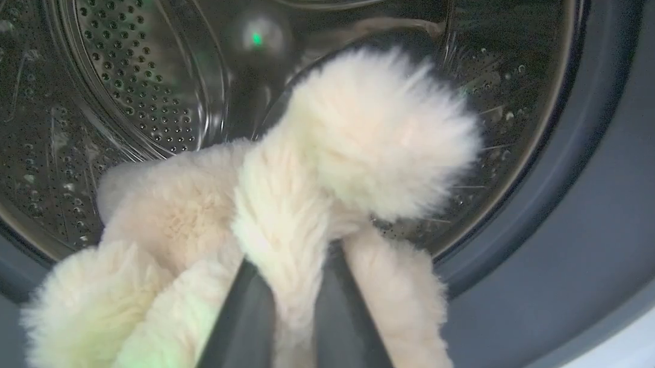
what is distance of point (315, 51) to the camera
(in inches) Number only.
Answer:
16.4
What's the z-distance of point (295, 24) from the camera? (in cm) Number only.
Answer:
39.5
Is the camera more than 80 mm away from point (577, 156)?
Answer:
Yep
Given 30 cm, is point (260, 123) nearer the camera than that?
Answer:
Nope
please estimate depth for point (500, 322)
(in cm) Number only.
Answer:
17.3
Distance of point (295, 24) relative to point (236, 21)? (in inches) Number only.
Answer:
3.1
